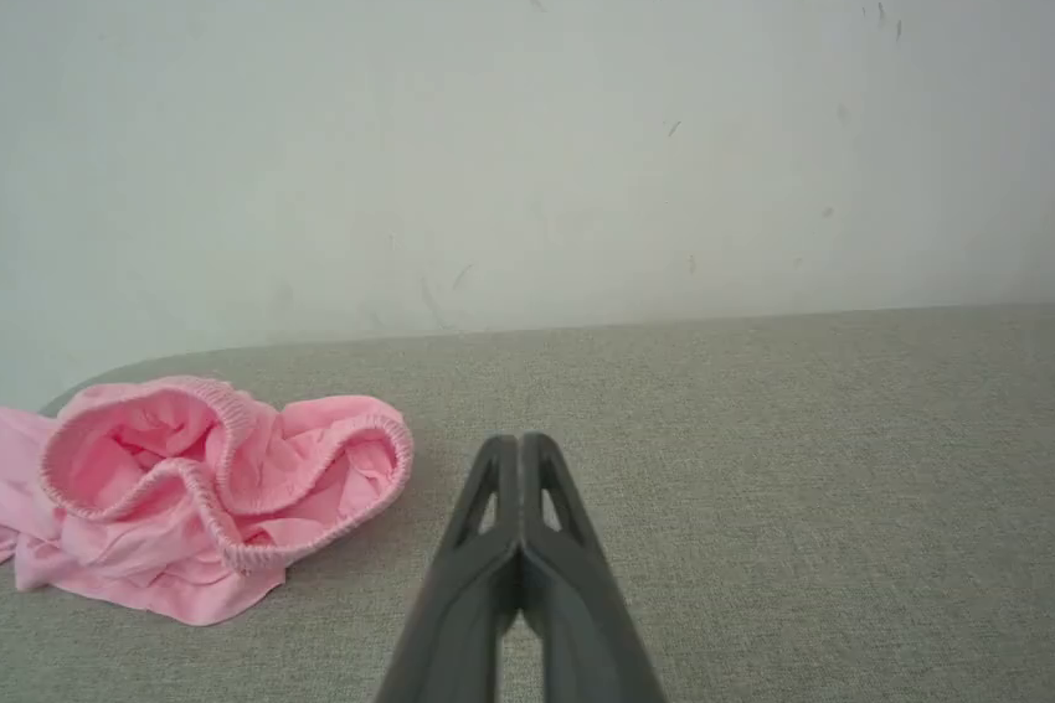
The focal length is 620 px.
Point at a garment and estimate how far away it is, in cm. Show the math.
Position in the image: (173, 497)
Edges: (136, 609), (145, 382)
Size in pixels = sqrt((145 - 136)^2 + (609 - 382)^2) = 227 px
Actual size: about 10.1 cm
Depth = focal length * actual size / size in pixels = 620 * 10.1 / 227 = 27.6 cm
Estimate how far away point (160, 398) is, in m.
0.27
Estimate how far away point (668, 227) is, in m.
0.58
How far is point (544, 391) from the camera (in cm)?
39.1
